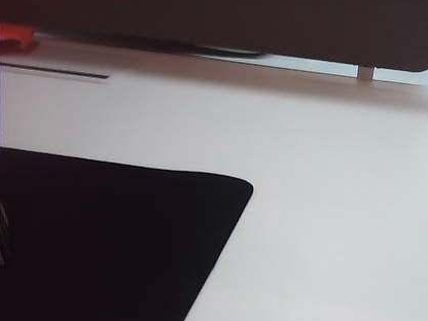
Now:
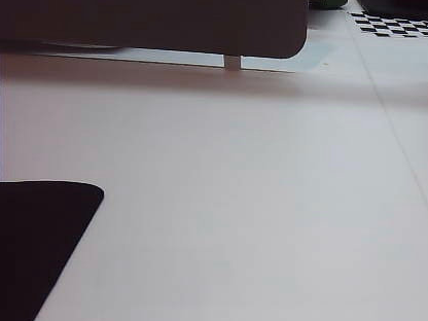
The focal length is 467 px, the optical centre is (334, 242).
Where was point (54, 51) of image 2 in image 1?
[206, 54]
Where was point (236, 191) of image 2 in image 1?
[369, 199]
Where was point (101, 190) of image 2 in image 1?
[250, 185]
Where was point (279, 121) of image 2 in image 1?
[410, 134]
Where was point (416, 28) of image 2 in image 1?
out of view
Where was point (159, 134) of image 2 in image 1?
[299, 137]
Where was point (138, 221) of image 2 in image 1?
[282, 217]
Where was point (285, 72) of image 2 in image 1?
[415, 85]
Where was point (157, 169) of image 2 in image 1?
[298, 170]
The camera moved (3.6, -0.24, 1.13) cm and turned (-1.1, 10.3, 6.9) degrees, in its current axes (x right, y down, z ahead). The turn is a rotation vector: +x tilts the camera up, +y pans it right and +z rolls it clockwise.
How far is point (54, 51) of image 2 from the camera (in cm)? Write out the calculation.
Same point in image 1: (206, 54)
Lens distortion: small
Corrected for the turn = (206, 54) rotated by (1.1, -10.3, -6.9) degrees = (84, 52)
Disparity in x = 84 - 54 = 30 px
Pixels from centre = 84 - 334 = -250 px
Depth = (focal length · move right - pixels from centre · move ahead) / disparity = (467 · 3.6 - (-250) · 1.13) / 30 = (1681.2 - (-282.5)) / 30 = 1963.7 / 30 = 65.5 cm
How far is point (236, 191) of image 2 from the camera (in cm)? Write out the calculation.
Same point in image 1: (369, 199)
Lens distortion: small
Corrected for the turn = (369, 199) rotated by (1.1, -10.3, -6.9) degrees = (279, 191)
Disparity in x = 279 - 236 = 43 px
Pixels from centre = 279 - 334 = -55 px
Depth = (focal length · move right - pixels from centre · move ahead) / disparity = (467 · 3.6 - (-55) · 1.13) / 43 = (1681.2 - (-62.15)) / 43 = 1743.35 / 43 = 40.5 cm
